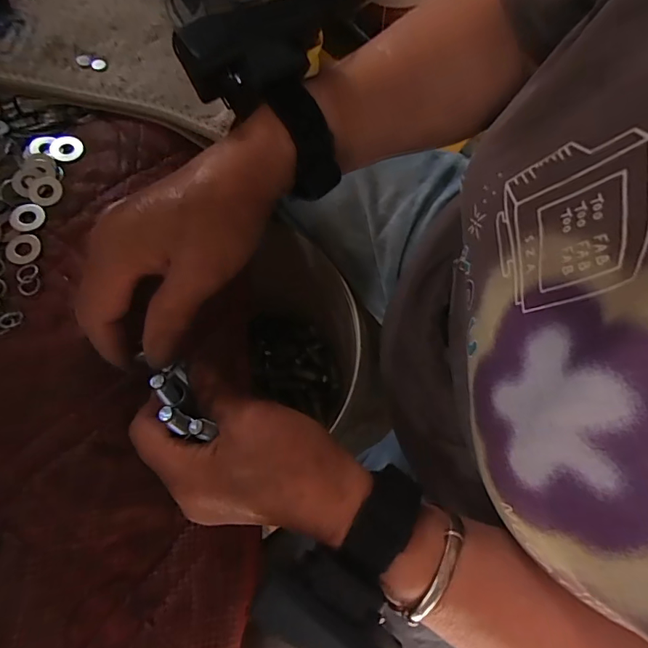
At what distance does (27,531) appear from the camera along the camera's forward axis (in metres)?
0.233

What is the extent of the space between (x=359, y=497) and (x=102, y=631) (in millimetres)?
149

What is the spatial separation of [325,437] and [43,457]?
15.7cm

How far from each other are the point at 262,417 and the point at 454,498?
0.140 m

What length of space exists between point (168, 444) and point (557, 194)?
20.6cm

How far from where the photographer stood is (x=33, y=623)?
0.710 feet

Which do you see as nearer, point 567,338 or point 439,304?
point 567,338

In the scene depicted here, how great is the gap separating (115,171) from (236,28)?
0.514 feet

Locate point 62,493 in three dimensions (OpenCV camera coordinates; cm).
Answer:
(-14.2, 9.2, 24.3)

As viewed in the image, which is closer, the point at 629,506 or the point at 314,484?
the point at 629,506

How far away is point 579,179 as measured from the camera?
0.581 feet

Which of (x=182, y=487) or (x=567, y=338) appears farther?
(x=182, y=487)

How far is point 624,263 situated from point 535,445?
0.246 feet

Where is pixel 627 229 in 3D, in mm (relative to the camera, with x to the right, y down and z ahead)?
(109, -34, 161)

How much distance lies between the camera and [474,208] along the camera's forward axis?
8.83 inches

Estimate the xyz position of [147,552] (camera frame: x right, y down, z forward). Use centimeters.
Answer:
(-10.0, 13.0, 25.6)

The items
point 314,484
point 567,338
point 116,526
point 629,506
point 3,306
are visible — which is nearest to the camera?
point 629,506

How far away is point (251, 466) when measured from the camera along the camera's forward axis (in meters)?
0.213

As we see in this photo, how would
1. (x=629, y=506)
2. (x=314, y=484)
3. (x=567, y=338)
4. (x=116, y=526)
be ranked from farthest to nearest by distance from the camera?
(x=116, y=526) > (x=314, y=484) > (x=567, y=338) > (x=629, y=506)

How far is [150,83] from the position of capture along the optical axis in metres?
0.343

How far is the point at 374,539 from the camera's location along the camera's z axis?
0.674ft

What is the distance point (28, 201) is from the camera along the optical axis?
30.6 cm

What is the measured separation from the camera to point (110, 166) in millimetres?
318
